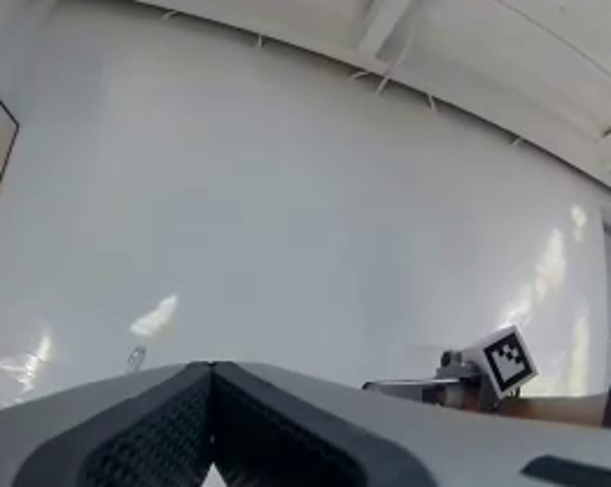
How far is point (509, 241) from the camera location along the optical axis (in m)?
2.075

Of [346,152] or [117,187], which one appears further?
[346,152]

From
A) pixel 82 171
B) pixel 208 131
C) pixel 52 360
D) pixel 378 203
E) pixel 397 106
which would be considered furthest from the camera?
pixel 397 106

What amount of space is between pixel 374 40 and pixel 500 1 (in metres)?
0.698

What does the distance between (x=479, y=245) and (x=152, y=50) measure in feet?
6.962

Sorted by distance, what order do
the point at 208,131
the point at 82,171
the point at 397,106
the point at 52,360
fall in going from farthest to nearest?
the point at 397,106, the point at 208,131, the point at 82,171, the point at 52,360

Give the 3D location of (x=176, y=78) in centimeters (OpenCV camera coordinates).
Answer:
(-65.6, -88.0, 164.3)

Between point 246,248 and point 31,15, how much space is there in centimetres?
187.6

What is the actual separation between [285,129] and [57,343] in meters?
1.482

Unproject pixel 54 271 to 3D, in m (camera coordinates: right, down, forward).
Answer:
(-1.042, 0.148, 1.250)

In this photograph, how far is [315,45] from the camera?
5.881 ft

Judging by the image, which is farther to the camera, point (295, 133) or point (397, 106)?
point (397, 106)

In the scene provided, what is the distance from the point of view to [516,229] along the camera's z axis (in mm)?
2120

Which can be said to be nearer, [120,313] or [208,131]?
[120,313]

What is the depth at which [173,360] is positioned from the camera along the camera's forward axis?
1349 mm

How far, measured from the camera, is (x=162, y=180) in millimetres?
1498

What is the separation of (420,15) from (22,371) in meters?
2.559

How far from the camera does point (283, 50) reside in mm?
1905

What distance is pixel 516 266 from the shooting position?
6.725 feet

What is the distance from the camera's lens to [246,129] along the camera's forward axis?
1.696 meters

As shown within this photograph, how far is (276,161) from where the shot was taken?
1705 mm

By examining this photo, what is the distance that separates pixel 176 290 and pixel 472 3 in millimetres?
2028

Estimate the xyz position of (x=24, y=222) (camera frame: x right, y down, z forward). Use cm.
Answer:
(-122.5, -6.4, 123.6)
